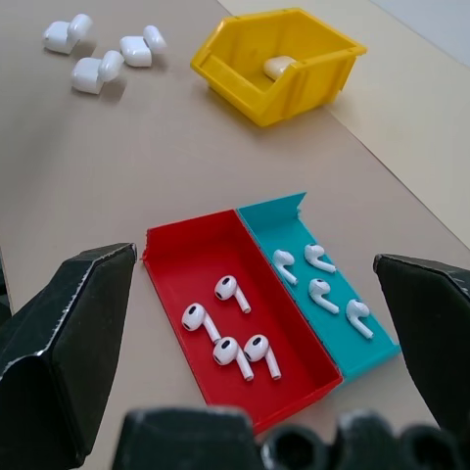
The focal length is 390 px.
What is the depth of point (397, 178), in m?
0.425
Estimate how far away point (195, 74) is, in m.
0.479
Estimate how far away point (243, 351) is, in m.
0.256
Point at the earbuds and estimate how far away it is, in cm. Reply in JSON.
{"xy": [226, 342], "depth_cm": 25.1}
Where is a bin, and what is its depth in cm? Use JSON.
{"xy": [266, 93], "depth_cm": 40.1}
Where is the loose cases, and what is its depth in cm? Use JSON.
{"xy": [88, 75], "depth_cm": 39.6}
